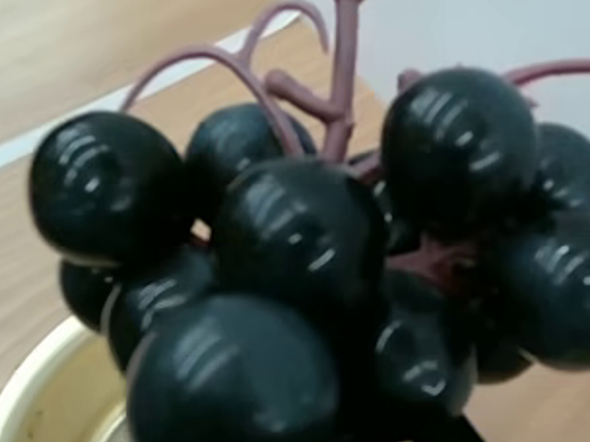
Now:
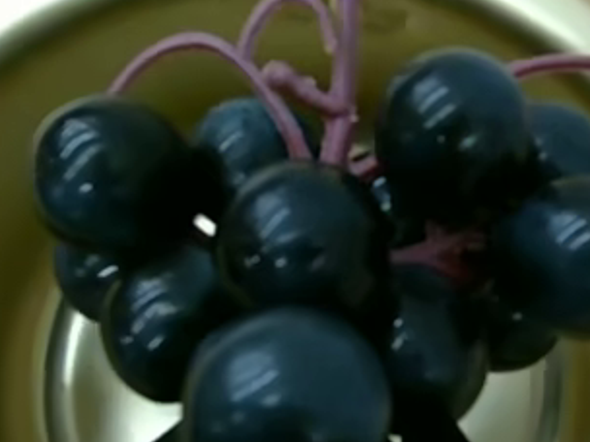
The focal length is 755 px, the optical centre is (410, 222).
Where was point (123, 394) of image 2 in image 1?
out of view
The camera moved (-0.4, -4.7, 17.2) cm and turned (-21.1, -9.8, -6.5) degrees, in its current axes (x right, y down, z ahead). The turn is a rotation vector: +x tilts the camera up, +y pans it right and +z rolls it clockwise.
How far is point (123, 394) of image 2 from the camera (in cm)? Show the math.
In image 1: out of view, so can't triangulate
Estimated depth ≈ 17.6 cm
